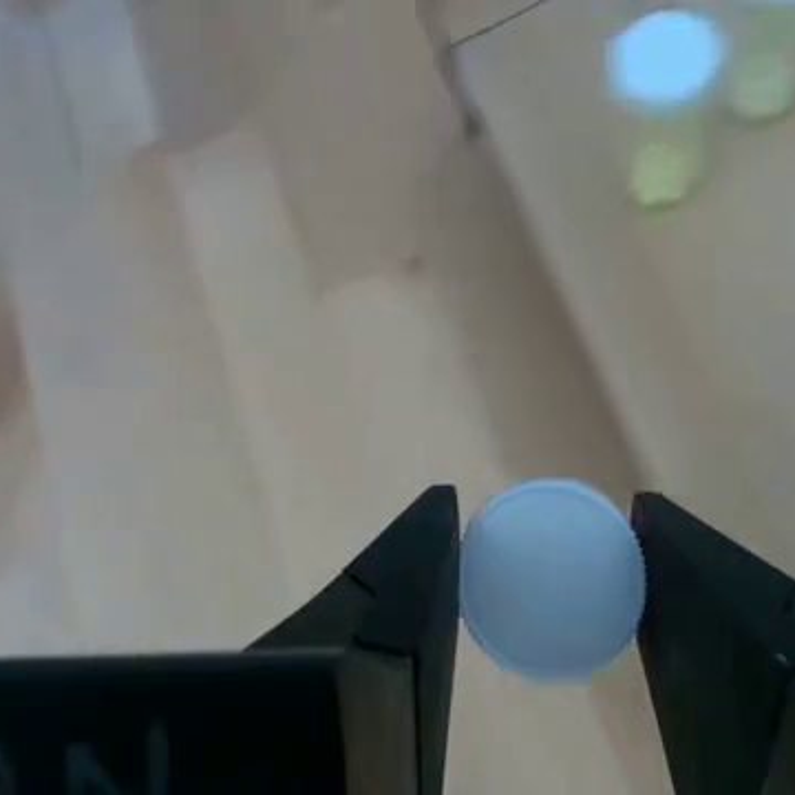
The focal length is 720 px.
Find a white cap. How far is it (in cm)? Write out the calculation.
Location: (553, 555)
Endpoints: (552, 480), (552, 676)
Apparent size = 676 - 480 = 196 px
Physical size ≈ 2.6 cm
Distance = focal length × physical size / apparent size = 720 × 2.6 / 196 = 9.6 cm
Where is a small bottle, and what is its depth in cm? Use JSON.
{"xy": [665, 65], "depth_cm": 18.0}
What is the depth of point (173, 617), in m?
0.284
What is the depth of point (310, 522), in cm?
28.3
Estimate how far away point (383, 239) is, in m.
0.307
